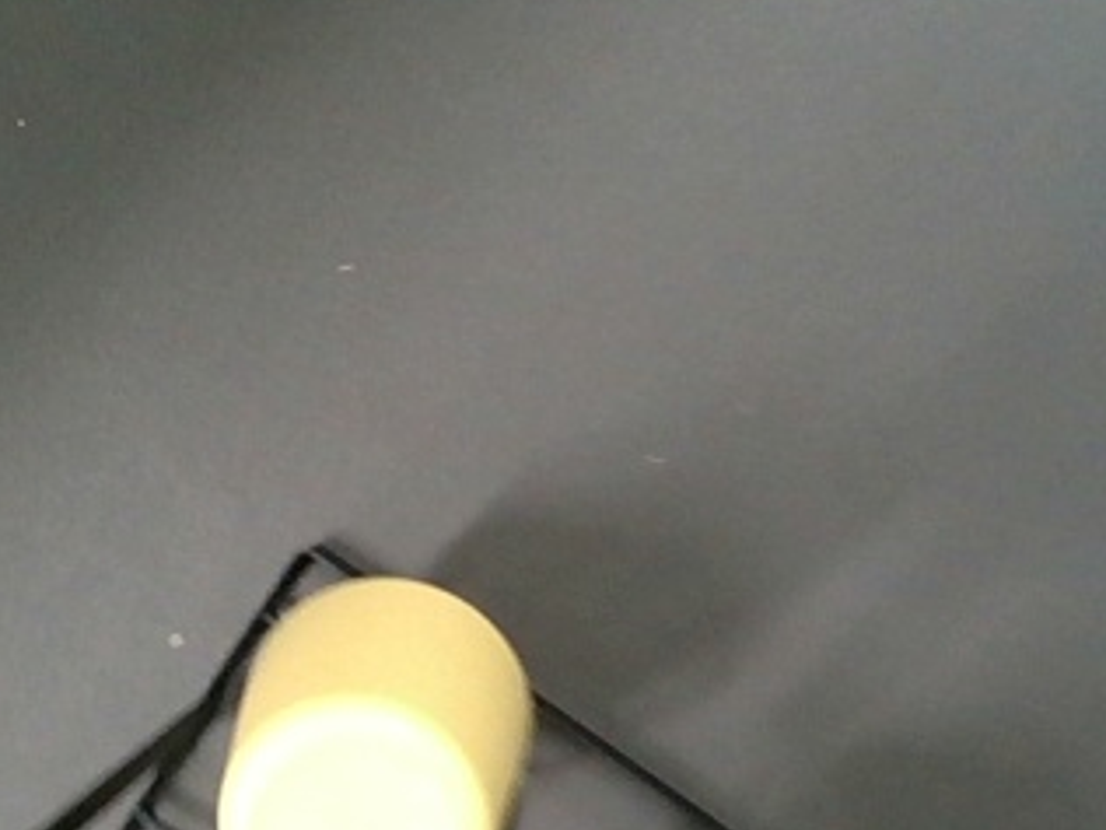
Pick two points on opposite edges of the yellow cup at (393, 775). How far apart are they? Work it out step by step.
True size ≈ 5.9 cm
Endpoints: (237, 736), (512, 805)
Size in pixels = √((512 − 237)² + (805 − 736)²) = 284 px
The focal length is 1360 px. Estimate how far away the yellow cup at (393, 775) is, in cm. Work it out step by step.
Distance = focal length × true size ÷ size in pixels = 1360 × 5.9 ÷ 284 = 28.3 cm
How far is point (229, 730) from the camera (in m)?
0.43
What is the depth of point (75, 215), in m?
0.41
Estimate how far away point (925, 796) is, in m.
0.41
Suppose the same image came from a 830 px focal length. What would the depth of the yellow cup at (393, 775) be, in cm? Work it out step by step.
Distance = focal length × true size ÷ size in pixels = 830 × 5.9 ÷ 284 = 17.2 cm
